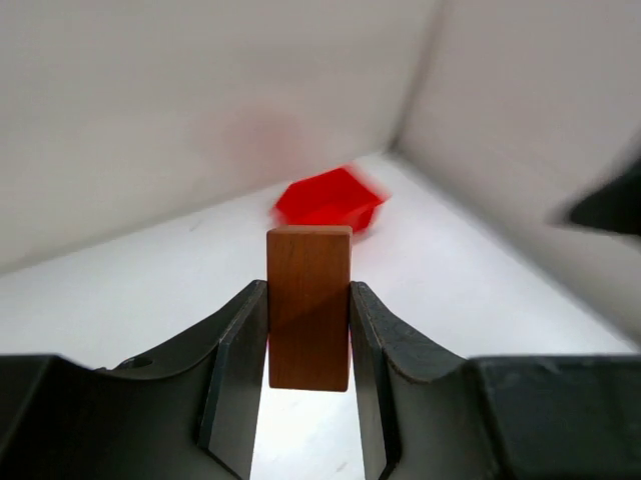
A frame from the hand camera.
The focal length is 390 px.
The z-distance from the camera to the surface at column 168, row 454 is 61 mm.
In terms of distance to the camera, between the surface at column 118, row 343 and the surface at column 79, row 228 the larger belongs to the surface at column 79, row 228.
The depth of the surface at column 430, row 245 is 751 mm.
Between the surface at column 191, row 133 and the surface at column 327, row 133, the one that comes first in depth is the surface at column 191, row 133.
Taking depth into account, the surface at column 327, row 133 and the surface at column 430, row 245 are 310 mm apart.
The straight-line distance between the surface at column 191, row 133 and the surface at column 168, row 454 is 607 mm.
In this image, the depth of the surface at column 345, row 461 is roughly 469 mm.
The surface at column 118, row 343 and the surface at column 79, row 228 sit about 206 mm from each other.
